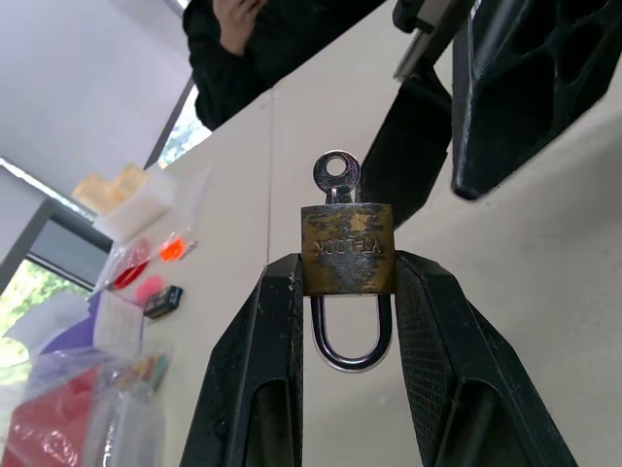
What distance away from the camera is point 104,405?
292 millimetres

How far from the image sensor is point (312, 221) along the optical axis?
0.101 meters

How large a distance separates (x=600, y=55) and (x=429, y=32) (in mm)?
63

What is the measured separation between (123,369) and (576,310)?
324 mm

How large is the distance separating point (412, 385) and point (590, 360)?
0.455 feet

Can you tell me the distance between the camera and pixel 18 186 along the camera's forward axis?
72.1cm

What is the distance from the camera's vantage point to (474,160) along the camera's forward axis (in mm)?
72

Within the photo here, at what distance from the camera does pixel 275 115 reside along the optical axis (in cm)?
56.5

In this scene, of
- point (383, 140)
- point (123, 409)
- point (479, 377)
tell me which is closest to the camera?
point (479, 377)

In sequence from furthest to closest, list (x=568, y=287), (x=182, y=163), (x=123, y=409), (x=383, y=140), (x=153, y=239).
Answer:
1. (x=182, y=163)
2. (x=153, y=239)
3. (x=123, y=409)
4. (x=568, y=287)
5. (x=383, y=140)

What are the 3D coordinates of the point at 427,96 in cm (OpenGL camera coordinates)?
(3.9, 4.7, -12.9)

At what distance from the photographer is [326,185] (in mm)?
107

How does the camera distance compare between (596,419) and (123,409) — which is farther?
(123,409)

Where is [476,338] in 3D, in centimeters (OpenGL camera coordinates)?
(2.8, -1.7, -6.4)

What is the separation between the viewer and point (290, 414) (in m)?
0.061

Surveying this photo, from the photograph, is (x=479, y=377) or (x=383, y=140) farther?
(x=383, y=140)

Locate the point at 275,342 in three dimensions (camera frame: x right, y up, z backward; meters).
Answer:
(-0.006, -0.018, -0.064)

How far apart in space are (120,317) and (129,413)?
0.374 ft

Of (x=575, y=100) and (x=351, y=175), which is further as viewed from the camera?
(x=351, y=175)

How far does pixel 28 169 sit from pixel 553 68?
3.011 feet

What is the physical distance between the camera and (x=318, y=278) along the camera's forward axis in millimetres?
96

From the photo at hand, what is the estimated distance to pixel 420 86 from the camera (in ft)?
0.423

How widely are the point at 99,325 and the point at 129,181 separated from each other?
0.301 m
